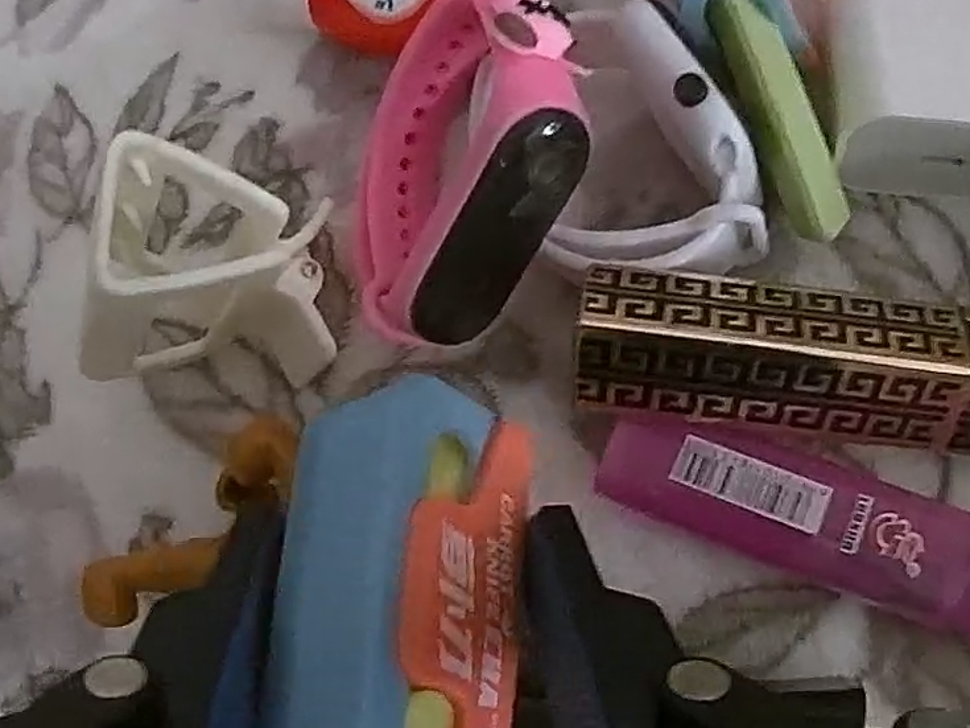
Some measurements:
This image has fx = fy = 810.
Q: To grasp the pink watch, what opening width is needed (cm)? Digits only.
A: 6.3
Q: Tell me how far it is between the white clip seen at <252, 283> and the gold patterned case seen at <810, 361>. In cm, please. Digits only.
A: 9.3
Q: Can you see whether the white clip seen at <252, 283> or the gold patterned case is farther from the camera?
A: white clip
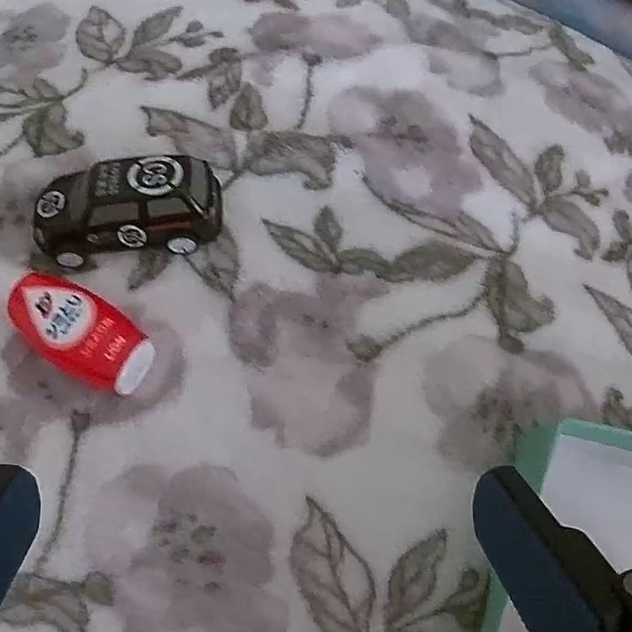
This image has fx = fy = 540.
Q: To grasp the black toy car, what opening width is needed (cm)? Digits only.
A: 3.3
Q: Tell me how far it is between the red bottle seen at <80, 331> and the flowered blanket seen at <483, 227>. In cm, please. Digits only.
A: 16.3
